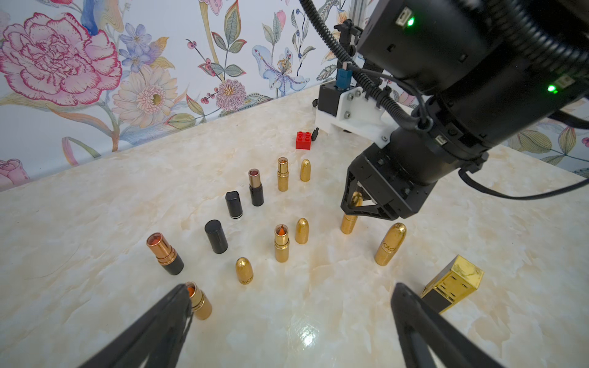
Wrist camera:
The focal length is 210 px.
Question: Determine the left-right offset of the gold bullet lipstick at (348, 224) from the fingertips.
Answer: Should be 82 millimeters to the right.

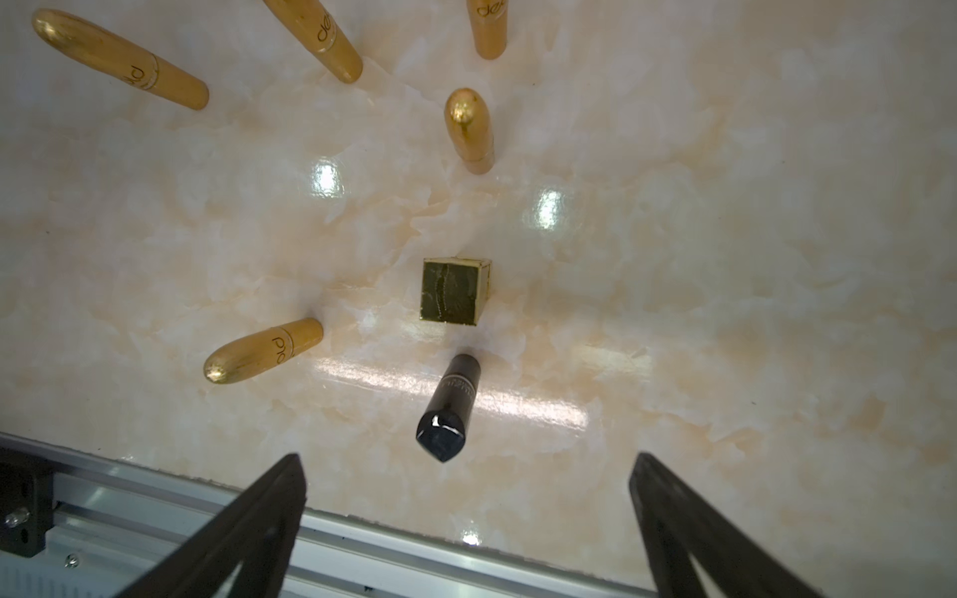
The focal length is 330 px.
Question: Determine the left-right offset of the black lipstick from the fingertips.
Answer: Should be 8 millimeters to the left.

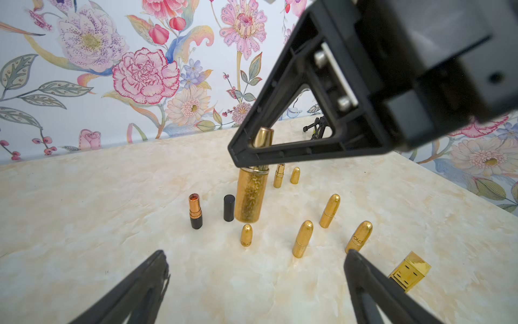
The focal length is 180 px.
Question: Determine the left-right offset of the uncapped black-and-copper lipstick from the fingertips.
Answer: Should be 100 millimeters to the left.

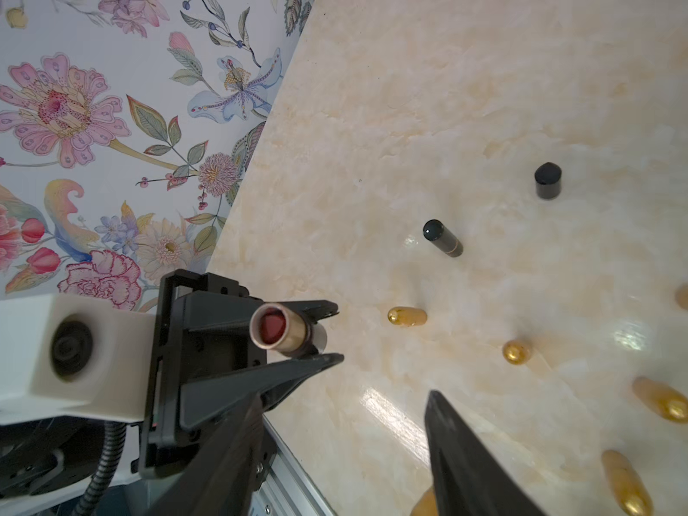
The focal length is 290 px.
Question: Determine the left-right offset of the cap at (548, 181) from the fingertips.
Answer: Should be 183 millimeters to the right.

